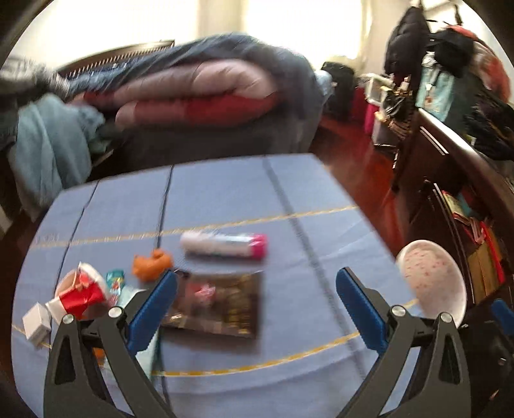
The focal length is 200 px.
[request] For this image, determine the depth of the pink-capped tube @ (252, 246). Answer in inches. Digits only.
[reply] 7.4
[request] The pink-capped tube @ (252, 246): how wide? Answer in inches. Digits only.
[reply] 0.9
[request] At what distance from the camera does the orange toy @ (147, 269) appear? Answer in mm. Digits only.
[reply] 166
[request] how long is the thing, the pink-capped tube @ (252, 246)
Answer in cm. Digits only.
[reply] 8.8
